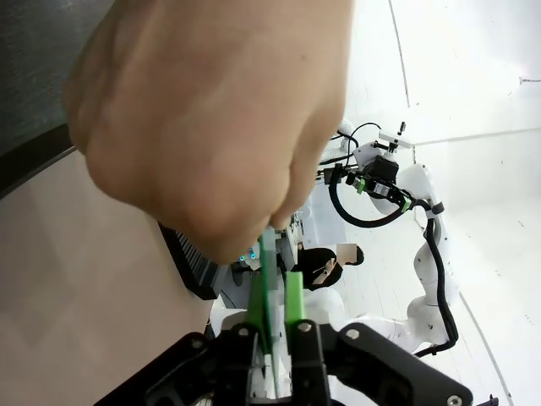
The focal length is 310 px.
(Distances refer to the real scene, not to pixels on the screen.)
Point (10, 223) lies at a distance from point (452, 94) of about 485.7 cm.
The depth of point (452, 94) is 372.2 cm.
Point (465, 376) is at a depth of 223.3 cm.
Comparing point (145, 337) and point (352, 54), the more distant object is point (352, 54).
